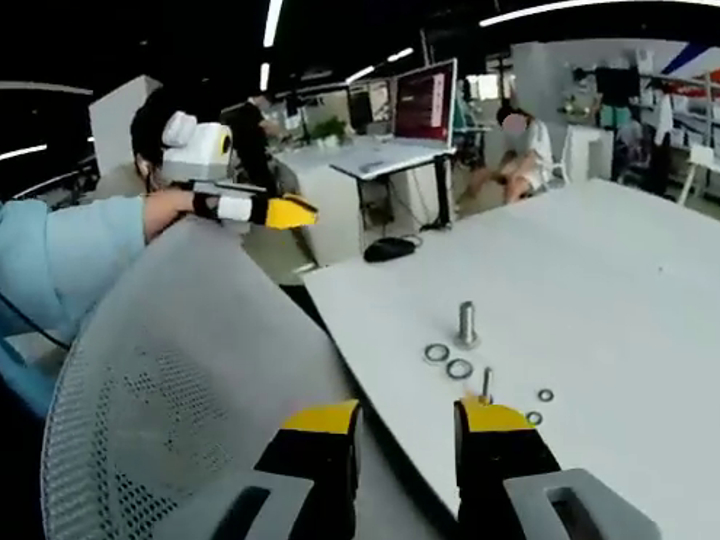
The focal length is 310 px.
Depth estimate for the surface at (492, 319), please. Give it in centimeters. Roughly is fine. Maybe 42 cm.
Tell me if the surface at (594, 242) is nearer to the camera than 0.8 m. yes
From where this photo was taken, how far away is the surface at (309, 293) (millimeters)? Maybe 593 mm.
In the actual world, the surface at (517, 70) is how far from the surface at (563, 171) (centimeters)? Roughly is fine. Looks like 345 cm.
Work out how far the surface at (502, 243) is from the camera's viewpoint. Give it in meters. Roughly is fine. Approximately 0.62 m.
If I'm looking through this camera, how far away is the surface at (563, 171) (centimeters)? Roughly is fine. The depth is 202 cm.
